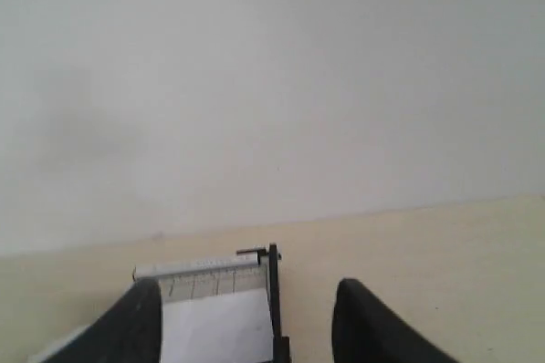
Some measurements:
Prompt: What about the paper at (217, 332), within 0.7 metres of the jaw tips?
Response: yes

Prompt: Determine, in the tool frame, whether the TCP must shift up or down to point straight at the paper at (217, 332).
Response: down

